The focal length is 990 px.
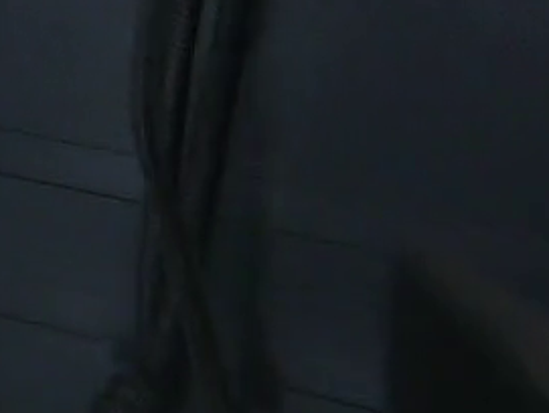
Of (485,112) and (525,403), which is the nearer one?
(525,403)

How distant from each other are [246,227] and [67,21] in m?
0.070

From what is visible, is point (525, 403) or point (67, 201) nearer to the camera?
point (525, 403)

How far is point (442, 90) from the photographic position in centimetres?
23.7

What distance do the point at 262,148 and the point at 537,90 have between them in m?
0.064

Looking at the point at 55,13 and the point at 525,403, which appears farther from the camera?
the point at 55,13

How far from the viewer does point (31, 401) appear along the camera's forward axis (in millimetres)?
262

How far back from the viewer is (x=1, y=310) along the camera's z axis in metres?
0.262

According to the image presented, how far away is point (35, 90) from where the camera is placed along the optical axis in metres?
0.254

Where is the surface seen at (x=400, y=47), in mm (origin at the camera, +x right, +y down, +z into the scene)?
(30, -38, 238)

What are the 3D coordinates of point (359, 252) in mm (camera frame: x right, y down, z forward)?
(20, 11, 243)

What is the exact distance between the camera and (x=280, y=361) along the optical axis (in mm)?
248

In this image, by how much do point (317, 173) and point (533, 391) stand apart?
0.519 feet

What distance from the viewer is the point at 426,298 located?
105 mm

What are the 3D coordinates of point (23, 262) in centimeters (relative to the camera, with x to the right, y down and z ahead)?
(-6.6, 1.5, 25.9)

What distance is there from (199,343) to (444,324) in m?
0.148

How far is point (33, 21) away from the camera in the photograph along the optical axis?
252 millimetres

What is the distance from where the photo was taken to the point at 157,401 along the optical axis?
0.821 feet

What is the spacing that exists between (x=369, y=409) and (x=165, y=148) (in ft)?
0.256

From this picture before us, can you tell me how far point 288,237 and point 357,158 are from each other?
25mm

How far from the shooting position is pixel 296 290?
24.6cm
